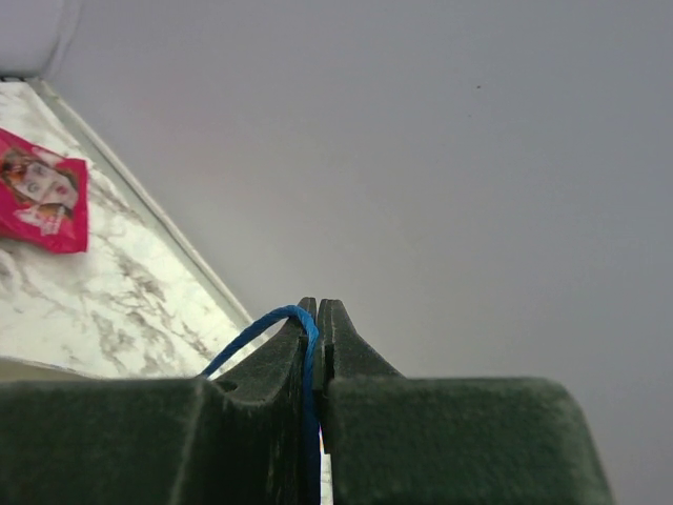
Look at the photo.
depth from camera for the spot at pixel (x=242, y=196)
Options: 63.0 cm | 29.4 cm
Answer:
63.0 cm
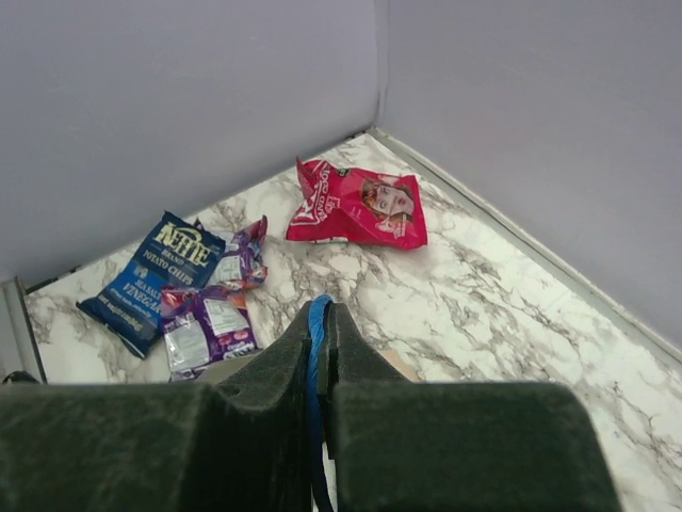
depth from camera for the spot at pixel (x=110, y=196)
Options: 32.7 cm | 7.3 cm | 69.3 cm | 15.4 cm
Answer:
69.3 cm
